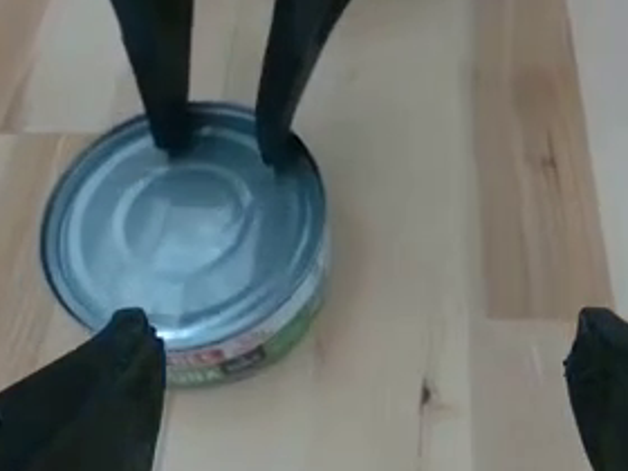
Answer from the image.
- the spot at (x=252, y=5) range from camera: 31.0 cm
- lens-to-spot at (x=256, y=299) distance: 20.9 cm
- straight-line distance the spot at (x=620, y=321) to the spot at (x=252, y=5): 24.7 cm
